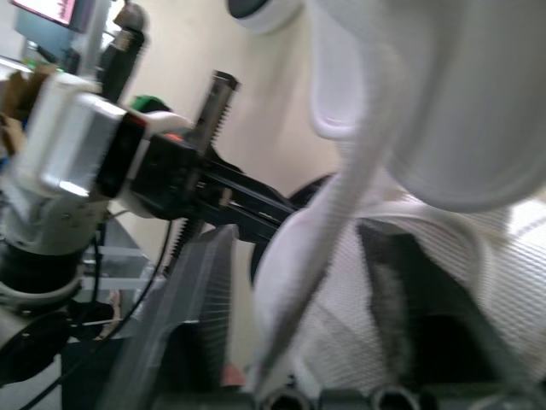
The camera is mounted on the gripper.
Measured from the camera, the spot at (204,336) is 6.2cm away.
Checking the spot at (72,130) against the spot at (193,289), the farther from the camera turns out to be the spot at (72,130).
From the viewpoint of this photo, the spot at (56,320) is 26.8cm away.
The distance between the camera and the spot at (41,131) comes out to 11.3cm.
Between the spot at (266,220) and the spot at (99,94), the nearer to the camera turns out to be the spot at (99,94).
A straight line from the spot at (99,94) to the spot at (56,320) would be 22.5cm long.
